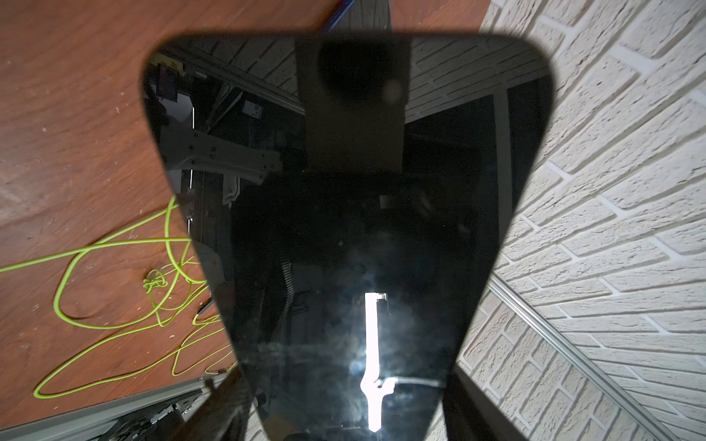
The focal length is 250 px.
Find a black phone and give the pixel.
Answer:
(343,214)

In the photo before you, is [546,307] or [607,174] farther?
[546,307]

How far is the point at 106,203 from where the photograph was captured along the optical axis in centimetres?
15.9

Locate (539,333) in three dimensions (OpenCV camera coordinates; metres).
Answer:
(0.606, 0.316, 0.781)

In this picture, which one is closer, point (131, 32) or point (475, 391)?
point (475, 391)

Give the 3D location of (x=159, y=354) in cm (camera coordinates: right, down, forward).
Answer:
(-25.4, 16.1, 33.3)

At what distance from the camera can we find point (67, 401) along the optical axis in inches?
10.24

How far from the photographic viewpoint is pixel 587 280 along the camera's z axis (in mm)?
564

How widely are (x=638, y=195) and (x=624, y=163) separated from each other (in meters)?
0.059

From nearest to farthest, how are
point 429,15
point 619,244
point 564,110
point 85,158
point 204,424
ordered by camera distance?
1. point 204,424
2. point 85,158
3. point 429,15
4. point 564,110
5. point 619,244

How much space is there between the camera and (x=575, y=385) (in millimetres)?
734

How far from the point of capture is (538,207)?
53.0 cm

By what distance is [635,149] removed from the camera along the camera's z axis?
0.352 m

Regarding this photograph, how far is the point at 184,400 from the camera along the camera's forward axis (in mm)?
454

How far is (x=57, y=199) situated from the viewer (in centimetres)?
13.9

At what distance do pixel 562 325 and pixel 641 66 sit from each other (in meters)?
0.690

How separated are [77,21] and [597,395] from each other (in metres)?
1.194

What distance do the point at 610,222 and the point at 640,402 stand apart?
27.04 inches
